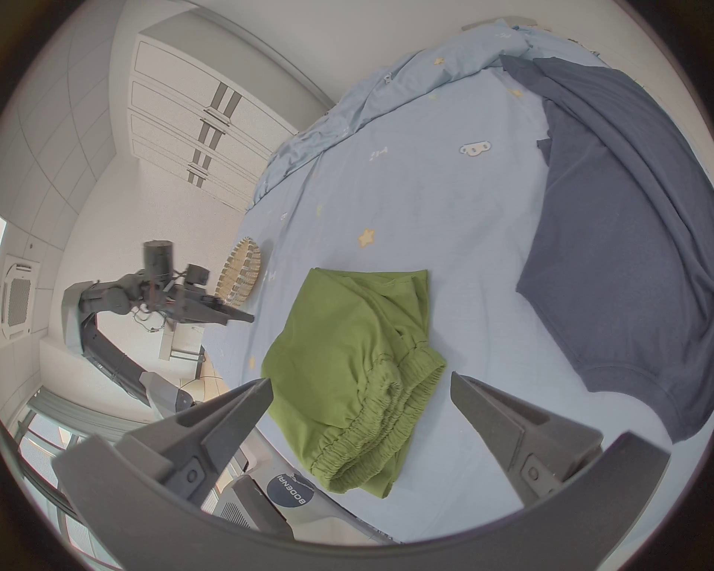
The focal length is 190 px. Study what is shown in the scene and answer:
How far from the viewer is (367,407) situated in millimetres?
187

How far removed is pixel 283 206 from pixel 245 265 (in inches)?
11.77

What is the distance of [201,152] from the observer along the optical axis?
1.226m

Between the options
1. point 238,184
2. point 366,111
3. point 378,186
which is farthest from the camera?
point 238,184

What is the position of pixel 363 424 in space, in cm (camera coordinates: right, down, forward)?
(0.8, 14.9, 18.1)

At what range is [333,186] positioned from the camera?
472 mm

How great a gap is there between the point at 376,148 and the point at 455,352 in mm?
470

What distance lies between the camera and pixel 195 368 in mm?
2603

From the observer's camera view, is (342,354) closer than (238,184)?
Yes

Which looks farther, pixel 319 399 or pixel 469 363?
pixel 319 399

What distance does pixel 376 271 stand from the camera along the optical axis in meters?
0.286

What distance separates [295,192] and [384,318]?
0.650 metres

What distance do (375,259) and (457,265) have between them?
0.410ft

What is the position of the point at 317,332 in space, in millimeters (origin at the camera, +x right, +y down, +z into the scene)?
(-56, 67, 271)

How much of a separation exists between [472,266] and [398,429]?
19.5cm

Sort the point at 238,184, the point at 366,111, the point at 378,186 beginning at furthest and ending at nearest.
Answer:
1. the point at 238,184
2. the point at 366,111
3. the point at 378,186

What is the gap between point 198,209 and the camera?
1923mm

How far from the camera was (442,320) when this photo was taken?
0.202 meters

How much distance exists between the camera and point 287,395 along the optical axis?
0.237m

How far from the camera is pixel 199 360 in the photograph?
8.674 feet

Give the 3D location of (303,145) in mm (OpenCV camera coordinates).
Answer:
(-230, -608, 703)

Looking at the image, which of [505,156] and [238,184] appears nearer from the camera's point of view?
[505,156]

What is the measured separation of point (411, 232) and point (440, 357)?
0.174 metres
